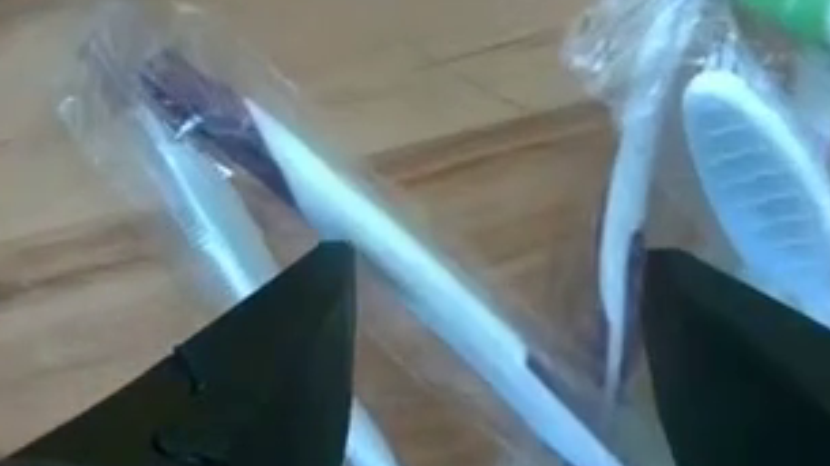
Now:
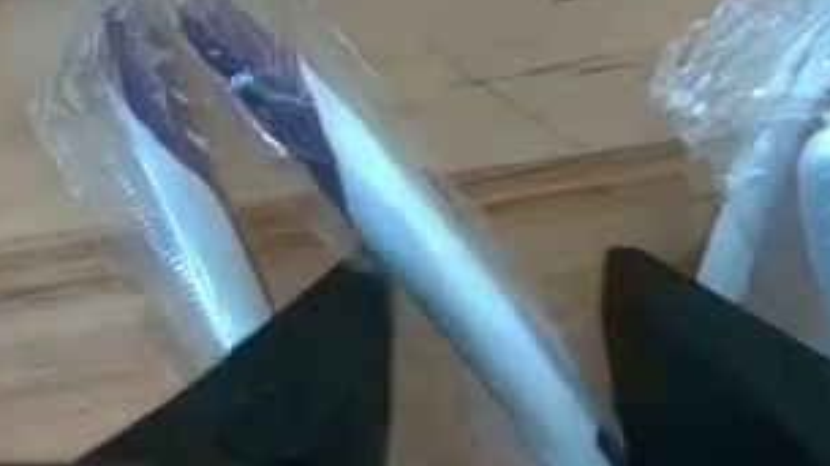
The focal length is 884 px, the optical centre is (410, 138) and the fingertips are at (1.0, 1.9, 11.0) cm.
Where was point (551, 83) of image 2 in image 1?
[496, 59]
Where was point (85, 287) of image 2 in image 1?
[114, 269]
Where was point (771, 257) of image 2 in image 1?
[665, 177]
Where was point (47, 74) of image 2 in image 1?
[77, 85]
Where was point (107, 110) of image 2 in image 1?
[130, 114]
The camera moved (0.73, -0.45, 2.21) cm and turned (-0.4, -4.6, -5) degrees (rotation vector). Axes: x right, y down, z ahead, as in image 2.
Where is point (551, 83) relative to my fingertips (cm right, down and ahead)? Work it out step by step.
Same point in image 1: (496, 59)
Lens distortion: small
With the camera's turn undone = (496, 59) rotated by (0.4, 4.6, 5) degrees = (575, 63)
Parallax in x = 575 - 551 = 24 px
Pixels from centre = 575 - 410 = 165 px
Depth = (focal length * move right - pixels from centre * move ahead) / parallax = (884 * 0.73 - 165 * 2.21) / 24 = (645.32 - 364.65) / 24 = 280.67 / 24 = 11.7 cm
Right of the camera = (x - centre x) * depth / focal length = (551 - 410) * 11.7 / 884 = 1.9 cm
Down from the camera = (y - centre y) * depth / focal length = (83 - 138) * 11.7 / 884 = -0.7 cm
From the fingertips = (right, down, depth) - fingertips = (1.9, -0.7, 11.7) - (1.0, 1.9, 11.0) = (0.9, -2.6, 0.7) cm
Between the fingers? no
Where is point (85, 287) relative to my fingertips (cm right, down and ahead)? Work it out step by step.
Same point in image 1: (114, 269)
Lens distortion: small
With the camera's turn undone = (114, 269) rotated by (0.4, 4.6, 5) degrees = (182, 237)
Parallax in x = 182 - 85 = 97 px
Pixels from centre = 182 - 410 = -228 px
Depth = (focal length * move right - pixels from centre * move ahead) / parallax = (884 * 0.73 - (-228) * 2.21) / 97 = (645.32 - (-503.88)) / 97 = 1149.2 / 97 = 11.8 cm
Right of the camera = (x - centre x) * depth / focal length = (85 - 410) * 11.8 / 884 = -4.3 cm
Down from the camera = (y - centre y) * depth / focal length = (287 - 138) * 11.8 / 884 = 2.0 cm
From the fingertips = (right, down, depth) - fingertips = (-4.3, 2.0, 11.8) - (1.0, 1.9, 11.0) = (-5.3, 0.1, 0.8) cm
Between the fingers? no
